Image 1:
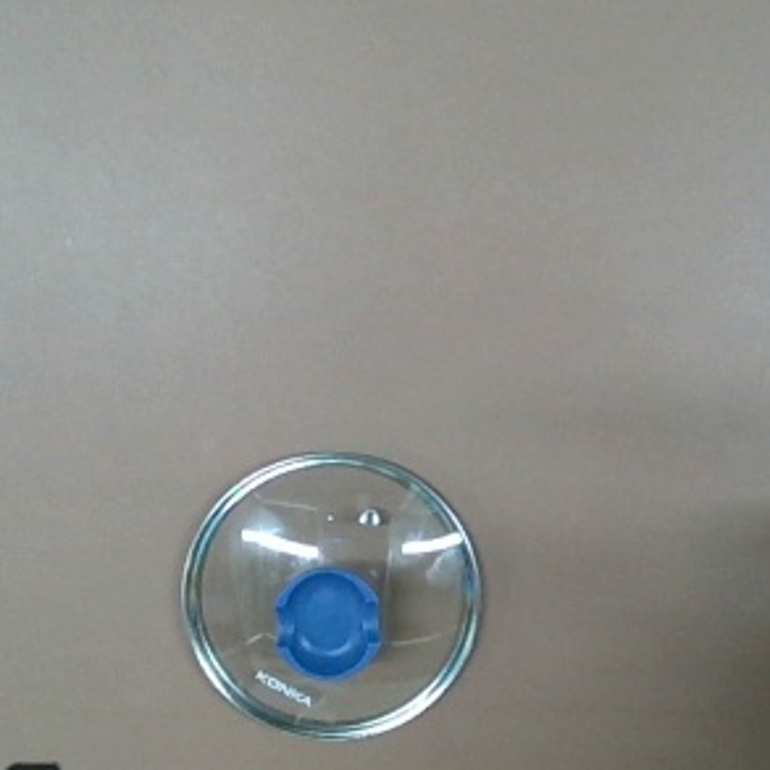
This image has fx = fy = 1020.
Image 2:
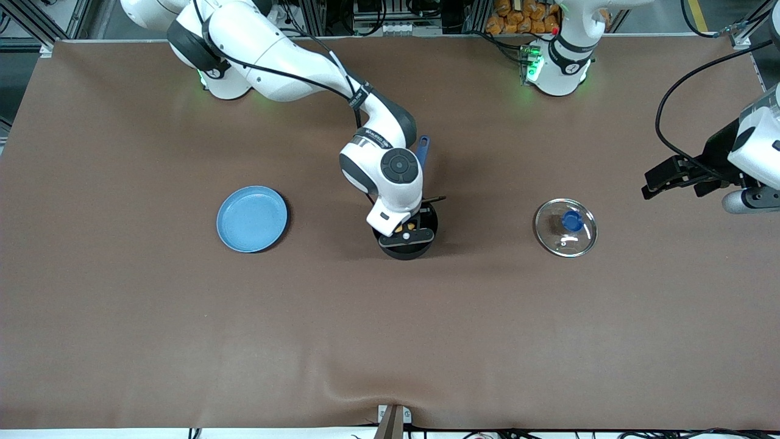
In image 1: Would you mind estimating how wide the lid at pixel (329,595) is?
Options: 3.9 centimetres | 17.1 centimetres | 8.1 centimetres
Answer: 17.1 centimetres
